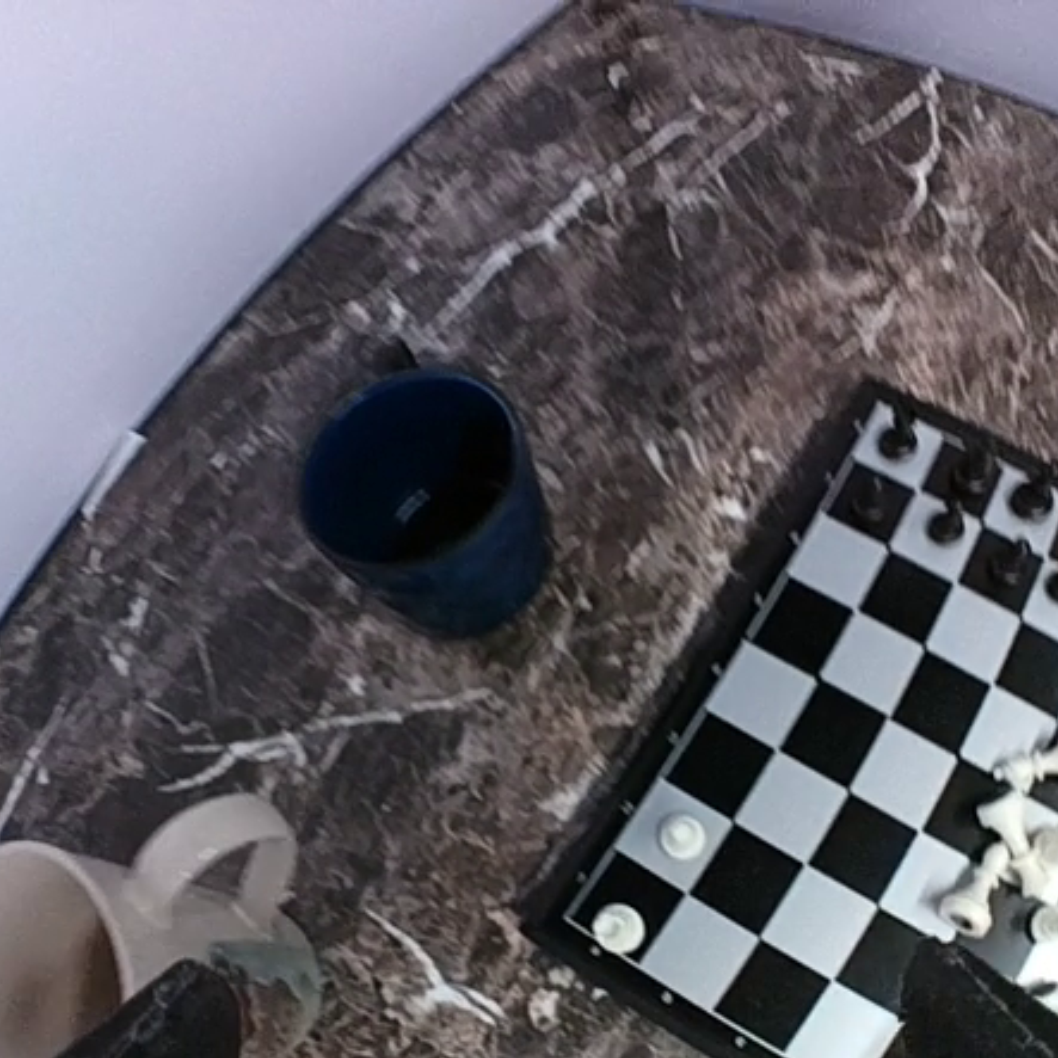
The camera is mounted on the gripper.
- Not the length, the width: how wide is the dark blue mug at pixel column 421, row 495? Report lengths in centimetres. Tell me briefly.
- 10.7cm or so.
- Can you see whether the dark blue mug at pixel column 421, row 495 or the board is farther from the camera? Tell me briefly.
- It's the dark blue mug.
